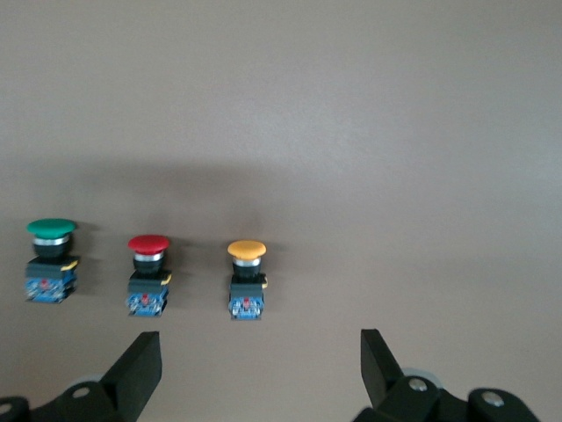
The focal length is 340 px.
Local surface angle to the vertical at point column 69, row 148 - 90 degrees
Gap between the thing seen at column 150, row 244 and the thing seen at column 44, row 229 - 6 centimeters
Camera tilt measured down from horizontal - 79 degrees
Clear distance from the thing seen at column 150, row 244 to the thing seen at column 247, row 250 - 6 centimeters
